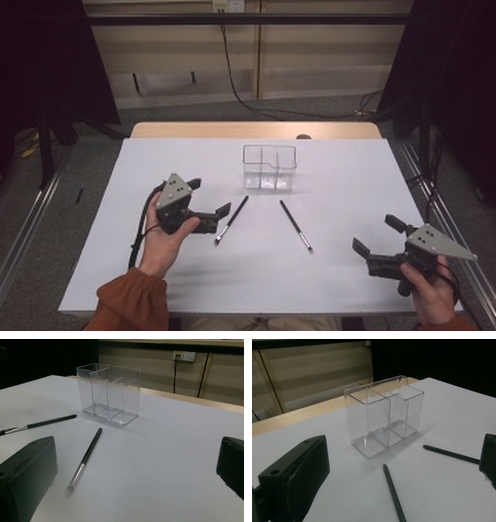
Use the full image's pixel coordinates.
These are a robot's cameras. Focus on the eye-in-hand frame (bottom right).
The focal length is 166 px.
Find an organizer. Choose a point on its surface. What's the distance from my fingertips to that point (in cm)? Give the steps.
Where the fingertips would meet: pixel (402, 441), depth ≈ 11.4 cm
Organizer: pixel (384, 415), depth ≈ 24.7 cm
Ahead = object depth − fingertip depth = 24.7 − 11.4 = 13.3 cm
Right of the fingertips ≈ -1.4 cm
Down from the fingertips ≈ -3.0 cm
Straight-line distance = √(ahead² + right² + down²) = √(13.3² + (-1.4)² + (-3.0)²) = 13.7 cm
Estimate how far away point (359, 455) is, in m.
0.279
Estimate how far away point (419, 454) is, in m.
0.285
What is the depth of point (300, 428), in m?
0.334
